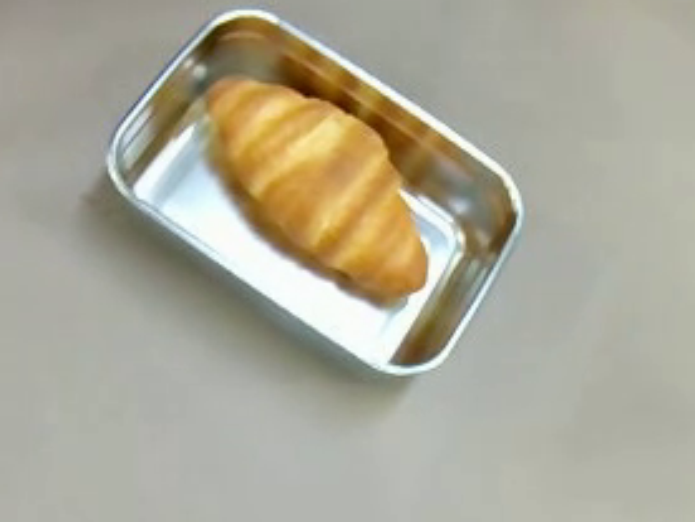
In the real world, the longest dimension of the croissant at pixel 313,170 is about 14.5 cm.
Width-wise, the croissant at pixel 313,170 comes in at 7.2 cm.
